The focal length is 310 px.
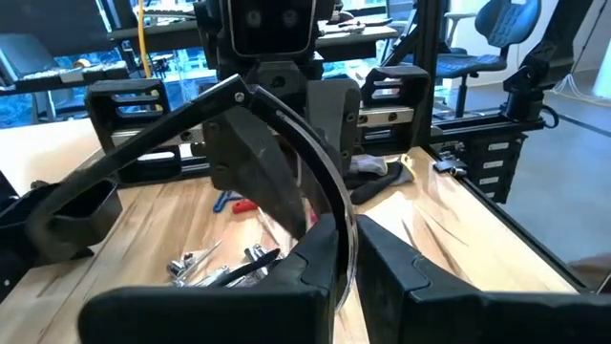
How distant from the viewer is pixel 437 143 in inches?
25.54

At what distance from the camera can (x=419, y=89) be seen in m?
0.188

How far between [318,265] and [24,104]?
315.1 centimetres

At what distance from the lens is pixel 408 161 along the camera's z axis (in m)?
0.559

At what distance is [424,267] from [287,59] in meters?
0.145

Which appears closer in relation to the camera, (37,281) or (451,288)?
(451,288)

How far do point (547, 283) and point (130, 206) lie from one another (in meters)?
0.628

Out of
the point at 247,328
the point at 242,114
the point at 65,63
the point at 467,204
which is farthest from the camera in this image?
the point at 65,63

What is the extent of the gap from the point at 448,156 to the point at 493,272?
0.339 meters

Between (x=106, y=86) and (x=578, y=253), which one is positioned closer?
(x=106, y=86)

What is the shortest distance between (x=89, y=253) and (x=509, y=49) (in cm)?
236.8

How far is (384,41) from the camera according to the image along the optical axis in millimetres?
835

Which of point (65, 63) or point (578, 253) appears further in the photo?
point (65, 63)

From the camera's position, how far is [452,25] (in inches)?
92.30

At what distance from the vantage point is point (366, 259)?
0.080 metres

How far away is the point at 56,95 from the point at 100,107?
306.0cm

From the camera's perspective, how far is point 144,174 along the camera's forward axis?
0.177 metres

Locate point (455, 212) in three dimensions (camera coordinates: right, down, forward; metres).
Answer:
(0.216, 0.055, 0.450)

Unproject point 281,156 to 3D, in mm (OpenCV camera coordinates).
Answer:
(-11, -8, 131)

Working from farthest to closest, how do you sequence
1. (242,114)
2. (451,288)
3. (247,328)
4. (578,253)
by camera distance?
(578,253) > (242,114) > (451,288) > (247,328)

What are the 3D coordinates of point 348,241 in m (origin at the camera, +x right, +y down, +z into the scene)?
(0.012, 0.020, 0.092)

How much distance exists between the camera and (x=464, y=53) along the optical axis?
6.604 ft

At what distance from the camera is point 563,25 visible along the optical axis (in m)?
0.557
